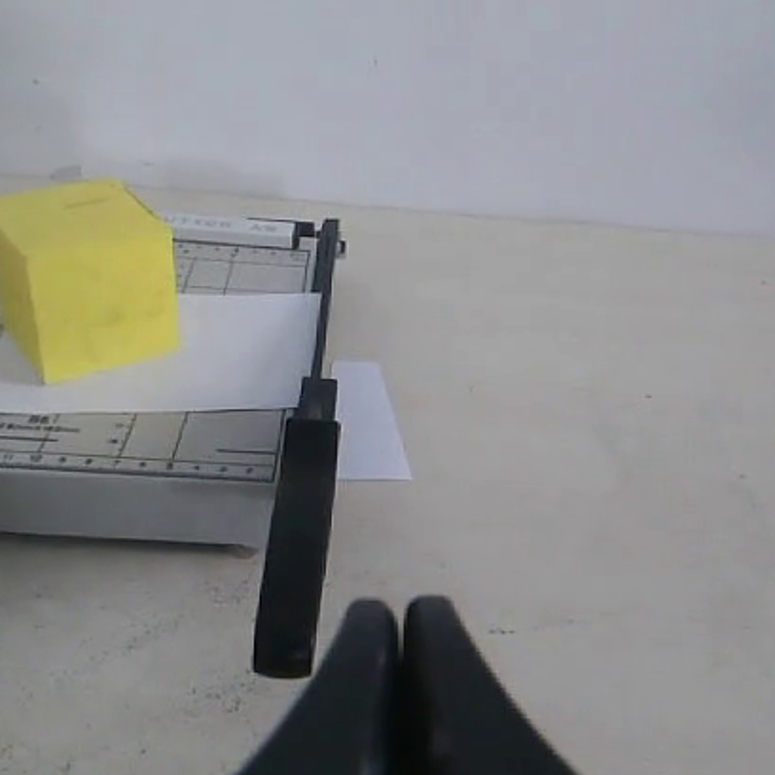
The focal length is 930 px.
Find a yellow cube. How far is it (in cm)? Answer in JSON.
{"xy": [78, 251], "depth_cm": 37.4}
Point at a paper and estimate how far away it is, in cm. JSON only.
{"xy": [243, 359], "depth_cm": 42.9}
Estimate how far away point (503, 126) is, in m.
0.64
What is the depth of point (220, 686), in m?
0.33
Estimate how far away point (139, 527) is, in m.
0.37
